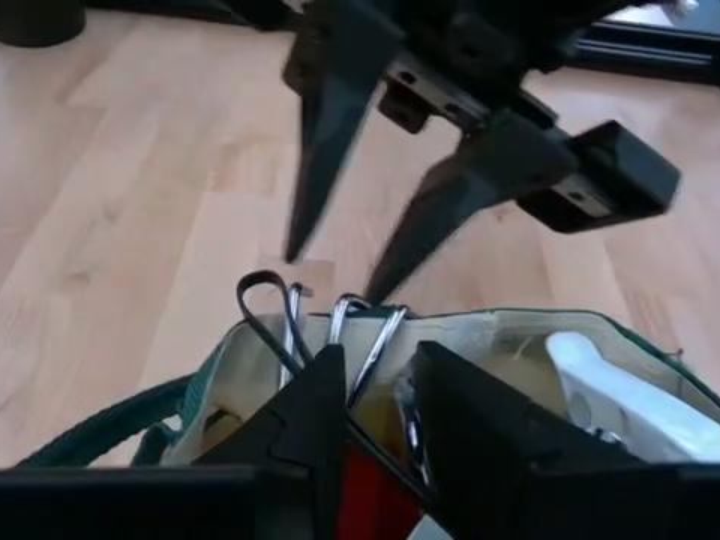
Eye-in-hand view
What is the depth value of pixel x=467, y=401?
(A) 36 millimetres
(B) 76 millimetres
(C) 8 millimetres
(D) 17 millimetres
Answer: B
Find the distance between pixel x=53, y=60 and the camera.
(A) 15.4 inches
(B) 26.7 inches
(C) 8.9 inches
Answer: A
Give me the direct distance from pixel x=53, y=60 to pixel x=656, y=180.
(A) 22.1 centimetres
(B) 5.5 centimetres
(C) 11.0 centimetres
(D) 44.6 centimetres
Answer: D
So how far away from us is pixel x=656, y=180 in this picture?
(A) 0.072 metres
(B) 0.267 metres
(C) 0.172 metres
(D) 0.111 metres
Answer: C
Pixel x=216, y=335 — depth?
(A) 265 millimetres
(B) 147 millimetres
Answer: A
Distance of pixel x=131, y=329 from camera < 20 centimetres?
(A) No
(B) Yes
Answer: A
